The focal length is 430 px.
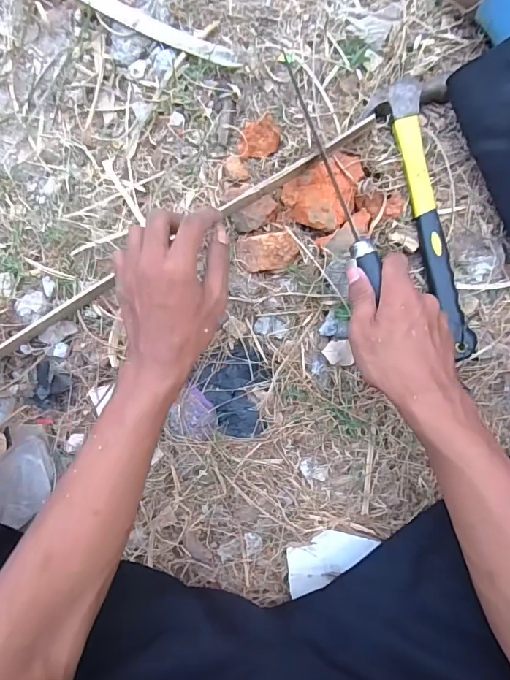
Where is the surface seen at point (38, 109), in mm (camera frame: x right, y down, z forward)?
(-244, -256, 482)

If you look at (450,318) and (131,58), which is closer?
(450,318)

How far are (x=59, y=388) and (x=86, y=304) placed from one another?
97 mm

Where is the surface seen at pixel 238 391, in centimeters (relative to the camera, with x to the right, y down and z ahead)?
(-1.8, 5.6, 44.2)

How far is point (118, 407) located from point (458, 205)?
0.366 metres

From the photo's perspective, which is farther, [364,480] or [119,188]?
[119,188]

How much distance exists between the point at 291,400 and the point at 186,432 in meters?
0.120

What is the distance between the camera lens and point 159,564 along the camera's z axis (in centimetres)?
45.1

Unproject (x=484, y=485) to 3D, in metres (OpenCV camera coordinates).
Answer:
(0.148, 0.095, 0.282)

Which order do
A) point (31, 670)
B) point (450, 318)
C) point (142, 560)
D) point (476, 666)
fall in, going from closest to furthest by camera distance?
1. point (31, 670)
2. point (476, 666)
3. point (450, 318)
4. point (142, 560)

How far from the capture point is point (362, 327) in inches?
13.59

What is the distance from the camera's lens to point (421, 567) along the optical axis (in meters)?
0.337

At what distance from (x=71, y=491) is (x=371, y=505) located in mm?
283

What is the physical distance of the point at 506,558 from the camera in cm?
26.6

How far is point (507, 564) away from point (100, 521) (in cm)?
26.4

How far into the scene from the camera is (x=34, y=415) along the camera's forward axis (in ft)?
1.553

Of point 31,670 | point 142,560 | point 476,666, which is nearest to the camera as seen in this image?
point 31,670

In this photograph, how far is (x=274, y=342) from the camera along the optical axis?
44.4 centimetres

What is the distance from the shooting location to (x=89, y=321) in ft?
1.465

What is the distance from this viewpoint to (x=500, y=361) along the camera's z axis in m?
0.417

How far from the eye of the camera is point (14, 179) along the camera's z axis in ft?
1.546

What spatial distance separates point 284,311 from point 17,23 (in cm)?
43.8

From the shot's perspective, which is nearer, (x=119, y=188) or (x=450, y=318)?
(x=450, y=318)
